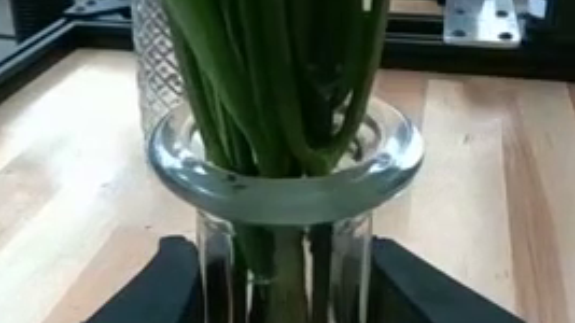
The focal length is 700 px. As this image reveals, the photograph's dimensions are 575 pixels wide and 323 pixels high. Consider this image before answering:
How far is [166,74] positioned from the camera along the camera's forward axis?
0.346 meters

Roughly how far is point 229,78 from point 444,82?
1.379ft

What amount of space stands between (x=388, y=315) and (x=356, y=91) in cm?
2.8

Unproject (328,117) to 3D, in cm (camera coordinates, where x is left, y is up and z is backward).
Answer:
(-0.4, 0.5, -8.0)

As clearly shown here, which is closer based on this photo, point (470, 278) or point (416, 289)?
point (416, 289)

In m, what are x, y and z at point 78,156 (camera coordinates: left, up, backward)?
(0.119, 0.003, -0.387)

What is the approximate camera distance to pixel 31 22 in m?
1.404

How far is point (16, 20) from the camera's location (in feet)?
4.656

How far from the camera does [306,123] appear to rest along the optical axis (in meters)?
0.080

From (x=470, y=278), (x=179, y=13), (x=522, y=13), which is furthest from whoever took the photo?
(x=522, y=13)

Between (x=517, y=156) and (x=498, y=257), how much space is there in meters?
0.098

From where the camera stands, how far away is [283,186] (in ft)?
0.265

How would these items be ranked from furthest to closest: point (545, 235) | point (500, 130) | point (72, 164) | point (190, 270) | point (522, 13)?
point (522, 13)
point (500, 130)
point (72, 164)
point (545, 235)
point (190, 270)

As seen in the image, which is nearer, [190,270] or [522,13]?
[190,270]

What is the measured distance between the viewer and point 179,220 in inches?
13.02

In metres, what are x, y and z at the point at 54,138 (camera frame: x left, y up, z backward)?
(0.139, 0.013, -0.406)

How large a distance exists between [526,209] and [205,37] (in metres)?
0.297

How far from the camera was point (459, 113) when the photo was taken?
0.437 m

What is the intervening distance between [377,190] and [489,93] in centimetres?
40.1

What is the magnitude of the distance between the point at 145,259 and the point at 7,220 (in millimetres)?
79

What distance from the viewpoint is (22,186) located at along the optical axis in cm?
35.7

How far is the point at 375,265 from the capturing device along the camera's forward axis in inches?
3.76
